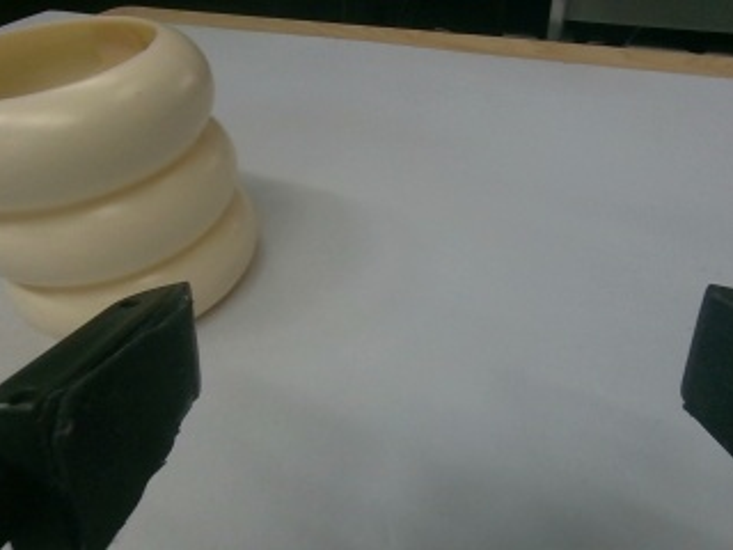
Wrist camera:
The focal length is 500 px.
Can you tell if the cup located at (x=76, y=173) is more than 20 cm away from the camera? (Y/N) N
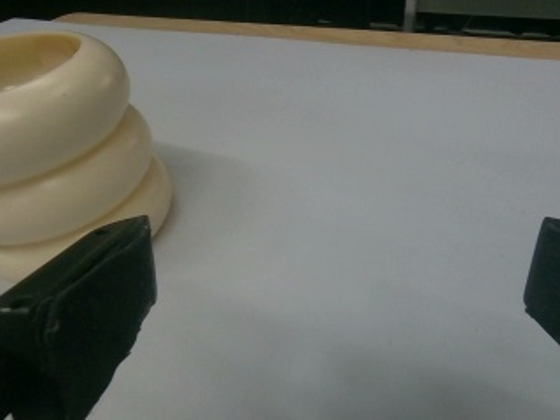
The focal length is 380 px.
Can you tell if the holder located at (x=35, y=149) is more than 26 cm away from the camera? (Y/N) N
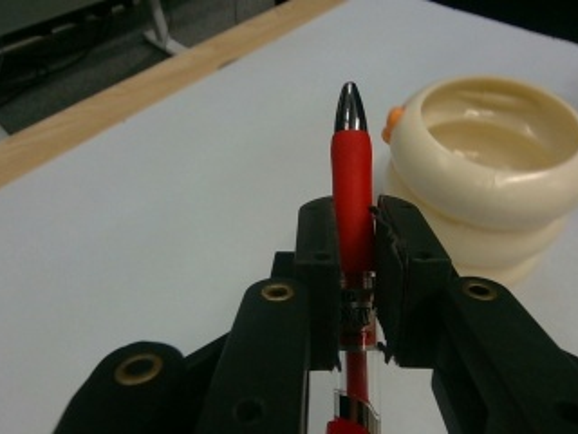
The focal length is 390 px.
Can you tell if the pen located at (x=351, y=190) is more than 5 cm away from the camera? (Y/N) Y
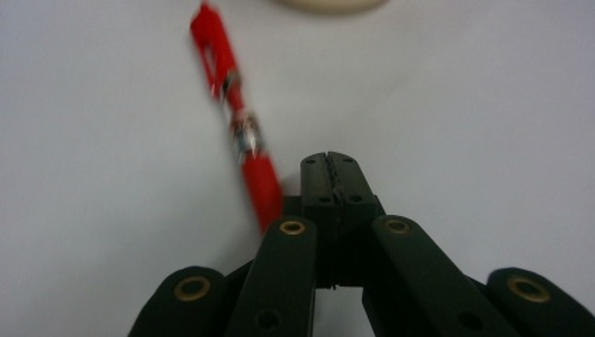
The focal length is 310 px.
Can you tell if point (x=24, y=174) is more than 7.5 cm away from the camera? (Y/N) Y
